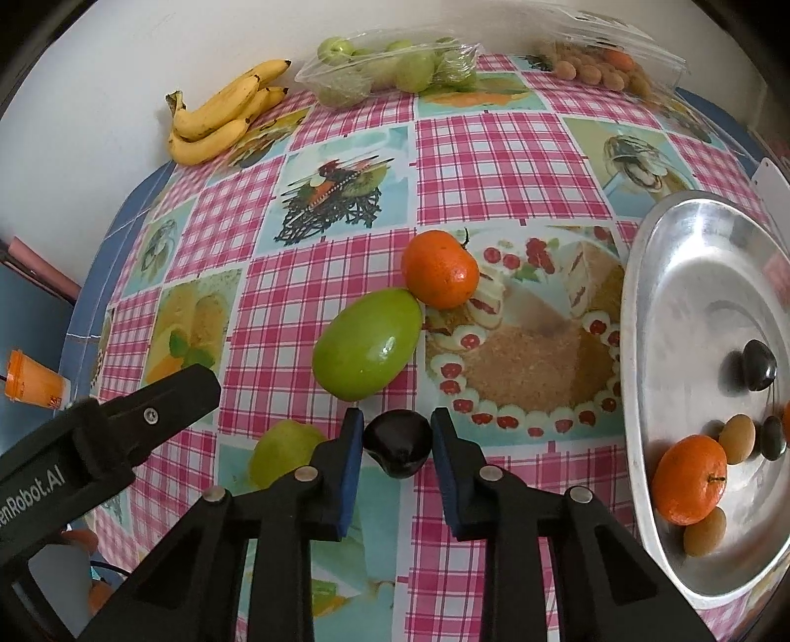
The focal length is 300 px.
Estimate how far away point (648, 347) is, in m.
0.108
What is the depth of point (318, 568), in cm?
11.6
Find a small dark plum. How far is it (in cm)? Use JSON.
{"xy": [398, 443], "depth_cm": 10.8}
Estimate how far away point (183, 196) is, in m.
0.284
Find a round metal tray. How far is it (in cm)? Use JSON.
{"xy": [637, 316], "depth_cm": 9.4}
